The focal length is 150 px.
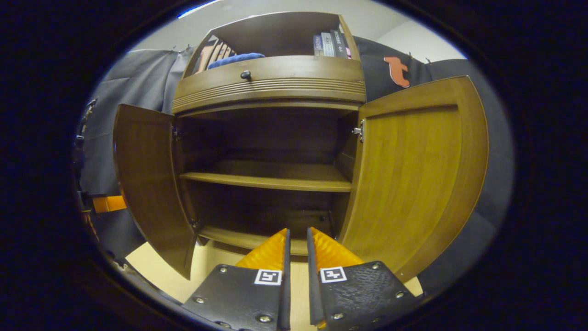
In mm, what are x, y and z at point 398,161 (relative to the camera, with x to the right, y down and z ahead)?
(146, -12, 167)

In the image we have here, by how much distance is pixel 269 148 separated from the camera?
612 millimetres

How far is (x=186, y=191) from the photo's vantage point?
0.395m

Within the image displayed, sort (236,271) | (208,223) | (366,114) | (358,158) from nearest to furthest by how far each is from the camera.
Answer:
(236,271)
(366,114)
(358,158)
(208,223)

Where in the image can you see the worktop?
(202, 269)

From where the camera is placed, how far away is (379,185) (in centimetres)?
22.3

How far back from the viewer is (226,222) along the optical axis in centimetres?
53.5

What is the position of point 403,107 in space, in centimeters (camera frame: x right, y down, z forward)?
(14.3, -9.1, 13.5)

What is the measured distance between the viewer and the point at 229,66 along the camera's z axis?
0.875 ft

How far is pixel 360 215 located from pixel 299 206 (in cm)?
47.1

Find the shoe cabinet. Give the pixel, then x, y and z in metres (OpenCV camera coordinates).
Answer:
(271, 82), at (-0.051, -0.219, 0.275)

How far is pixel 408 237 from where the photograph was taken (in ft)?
0.398

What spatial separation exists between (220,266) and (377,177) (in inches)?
10.34

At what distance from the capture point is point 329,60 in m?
0.251

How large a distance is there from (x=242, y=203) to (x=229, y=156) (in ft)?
0.941

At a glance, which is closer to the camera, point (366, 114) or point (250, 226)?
point (366, 114)

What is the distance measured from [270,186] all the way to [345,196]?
22.6 centimetres

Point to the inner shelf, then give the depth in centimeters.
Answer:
(271, 180), 39.0 centimeters

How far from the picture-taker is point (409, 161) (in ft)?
0.468

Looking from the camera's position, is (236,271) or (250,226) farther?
(250,226)
